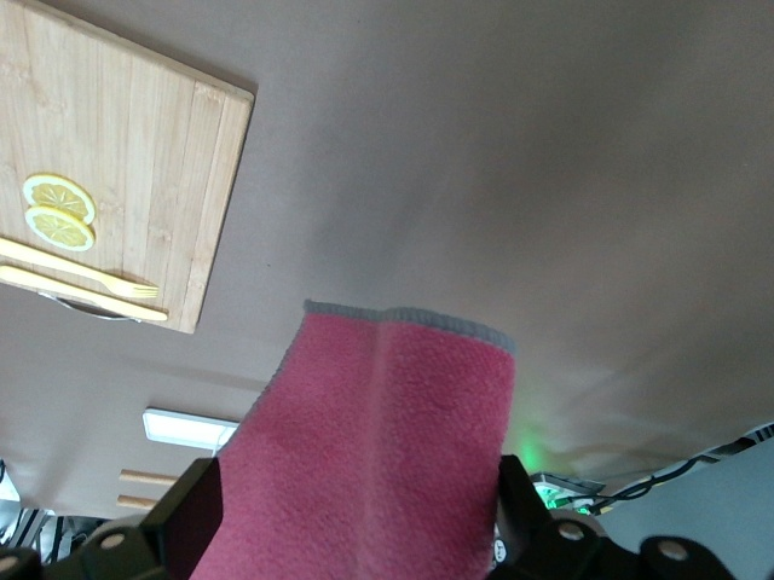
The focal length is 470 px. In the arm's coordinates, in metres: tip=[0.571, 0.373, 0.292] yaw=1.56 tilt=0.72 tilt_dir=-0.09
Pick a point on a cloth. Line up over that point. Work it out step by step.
Cloth: pixel (374, 459)
Spot straight below the gripper: (396, 86)
Error right in the picture ≈ 0.006 m, ignoring height (the point only appears left of the landing spot because of the viewpoint)
Error up in the picture ≈ 0.017 m, ignoring height (the point only appears below the landing spot because of the viewpoint)
Picture right, in the arm's axes = (cos(yaw), sin(yaw)) = (cos(1.56), sin(1.56)) = (0.011, 1.000)
Picture up, in the arm's axes = (-sin(yaw), cos(yaw)) = (-1.000, 0.011)
Move = error right × picture right + error up × picture up = 0.006 × (0.011, 1.000) + 0.017 × (-1.000, 0.011) = (-0.017, 0.006) m
New position = tip + move = (0.571, 0.373) + (-0.017, 0.006) = (0.554, 0.379) m
Length of the move = √((-0.017)² + 0.006²) = 0.018 m
Lined up to begin with (within 0.02 m)? 0.018 < 0.02, so yes
